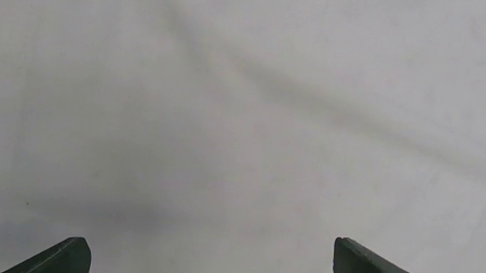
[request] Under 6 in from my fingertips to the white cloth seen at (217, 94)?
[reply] Yes.
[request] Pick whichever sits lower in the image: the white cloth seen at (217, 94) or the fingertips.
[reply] The fingertips.
